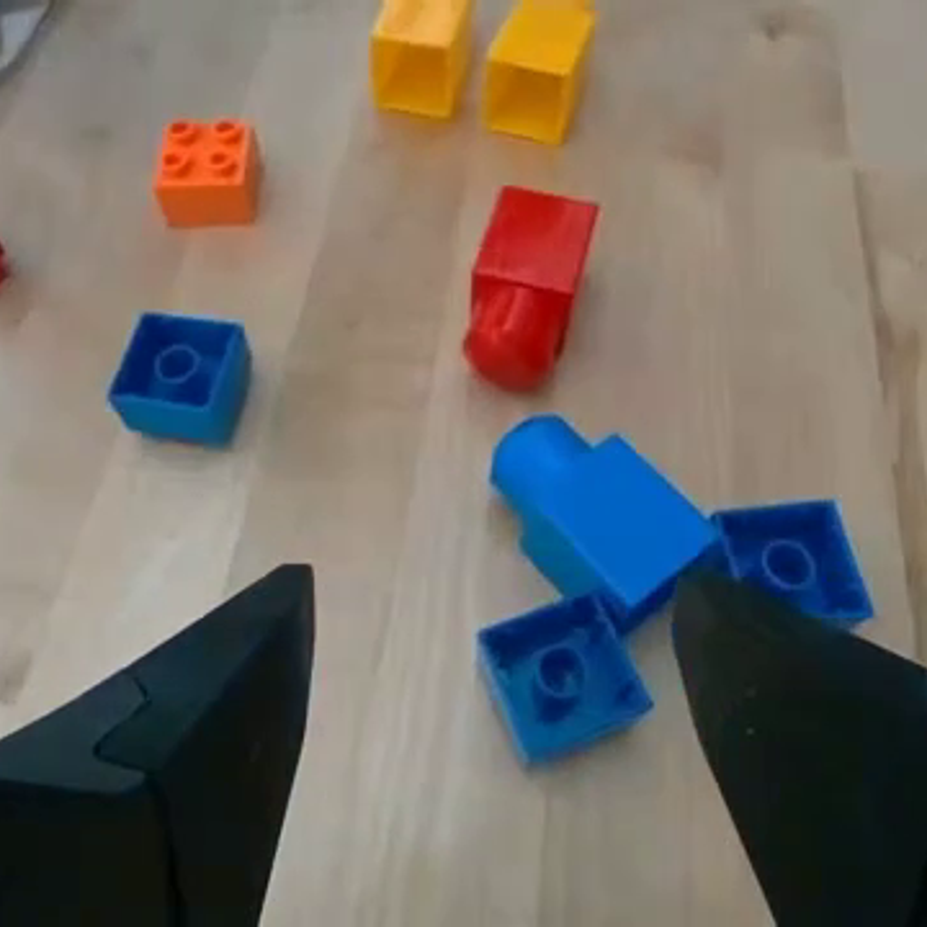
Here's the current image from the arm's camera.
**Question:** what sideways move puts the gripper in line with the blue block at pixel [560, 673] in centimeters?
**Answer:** Close to 2.4 cm right.

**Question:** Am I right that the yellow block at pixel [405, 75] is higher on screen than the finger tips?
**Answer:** Yes.

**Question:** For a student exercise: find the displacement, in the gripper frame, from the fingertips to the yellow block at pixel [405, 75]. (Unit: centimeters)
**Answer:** 1.5 cm left, 8.9 cm up and 24.9 cm forward in the hand's frame.

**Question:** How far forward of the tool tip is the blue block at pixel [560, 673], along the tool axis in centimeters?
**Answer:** The blue block at pixel [560, 673] is 7.6 cm ahead.

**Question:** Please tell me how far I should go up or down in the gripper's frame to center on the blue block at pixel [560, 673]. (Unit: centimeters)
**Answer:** Looks like 5.9 cm down.

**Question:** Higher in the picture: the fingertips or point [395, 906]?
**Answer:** The fingertips are higher in the picture.

